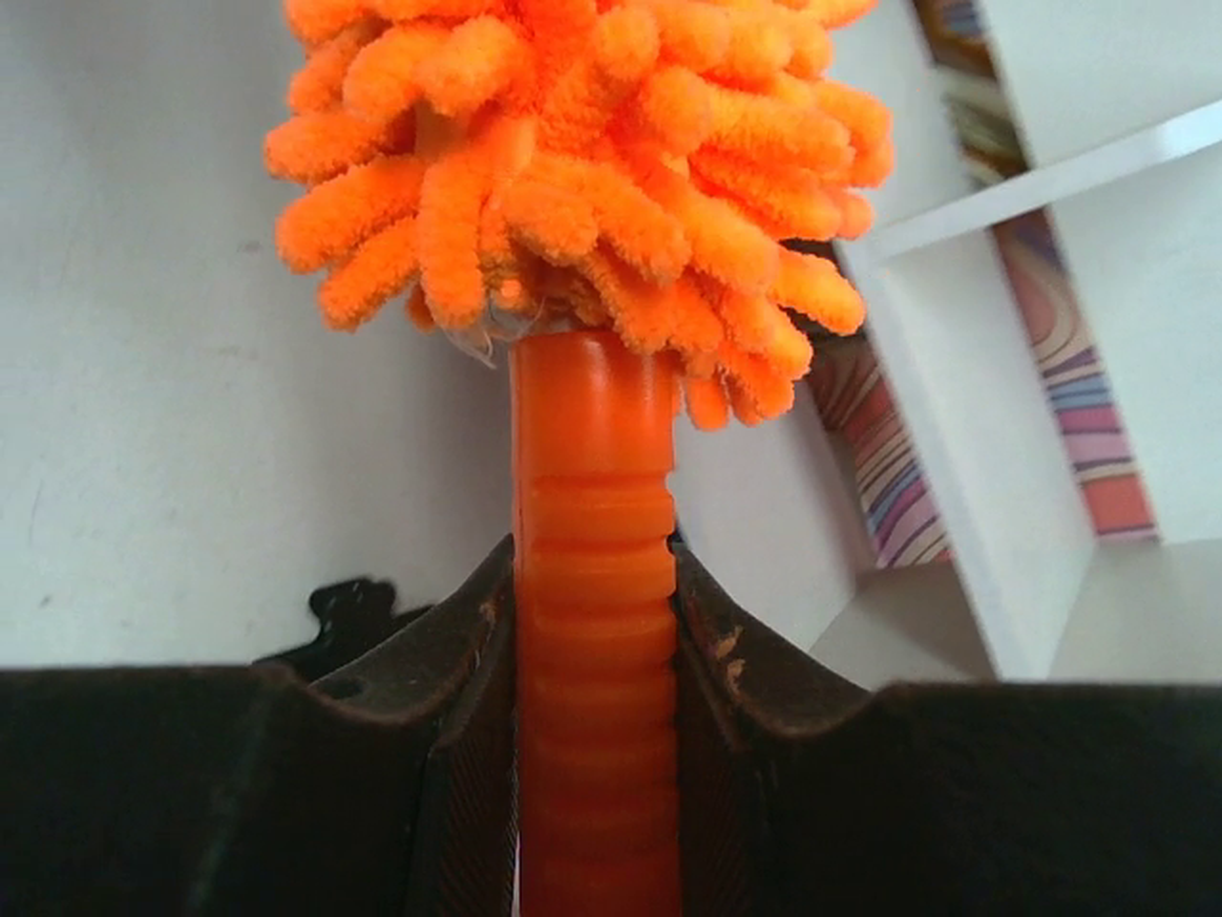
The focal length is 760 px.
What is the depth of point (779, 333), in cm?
10.5
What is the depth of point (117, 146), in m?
0.34
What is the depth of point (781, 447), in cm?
43.5
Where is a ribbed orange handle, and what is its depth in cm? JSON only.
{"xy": [592, 402], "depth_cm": 10.2}
